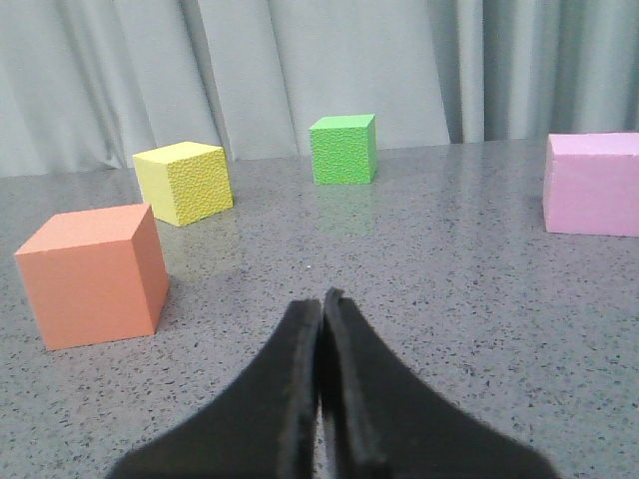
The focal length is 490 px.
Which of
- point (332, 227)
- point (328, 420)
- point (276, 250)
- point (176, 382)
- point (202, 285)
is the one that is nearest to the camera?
point (328, 420)

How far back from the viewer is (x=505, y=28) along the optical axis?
0.600m

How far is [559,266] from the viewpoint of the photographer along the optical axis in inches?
12.41

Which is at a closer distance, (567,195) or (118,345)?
(118,345)

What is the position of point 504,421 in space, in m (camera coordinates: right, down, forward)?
(0.076, 0.084, 0.203)

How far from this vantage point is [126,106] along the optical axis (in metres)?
0.645

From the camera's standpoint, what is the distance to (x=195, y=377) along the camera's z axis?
248 millimetres

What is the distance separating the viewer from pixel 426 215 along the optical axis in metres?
0.417

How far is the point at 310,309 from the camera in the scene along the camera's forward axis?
0.113 meters

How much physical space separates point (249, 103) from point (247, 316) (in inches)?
15.18

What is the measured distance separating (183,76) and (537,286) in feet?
1.615

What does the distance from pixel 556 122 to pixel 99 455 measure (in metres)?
0.645

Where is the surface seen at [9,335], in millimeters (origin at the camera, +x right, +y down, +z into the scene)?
(-190, 72, 301)

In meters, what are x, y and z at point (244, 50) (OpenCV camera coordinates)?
(-0.092, -0.202, 0.594)

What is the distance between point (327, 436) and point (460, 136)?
587 millimetres

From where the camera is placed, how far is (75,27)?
0.619 m

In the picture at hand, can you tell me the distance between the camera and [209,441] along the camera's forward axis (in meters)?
0.062

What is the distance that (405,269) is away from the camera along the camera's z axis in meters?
0.330

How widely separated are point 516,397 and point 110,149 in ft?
2.020

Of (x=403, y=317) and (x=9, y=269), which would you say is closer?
(x=403, y=317)

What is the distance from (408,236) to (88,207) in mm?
352

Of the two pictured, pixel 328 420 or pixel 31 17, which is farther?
pixel 31 17

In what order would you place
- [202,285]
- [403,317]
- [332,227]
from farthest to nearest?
1. [332,227]
2. [202,285]
3. [403,317]
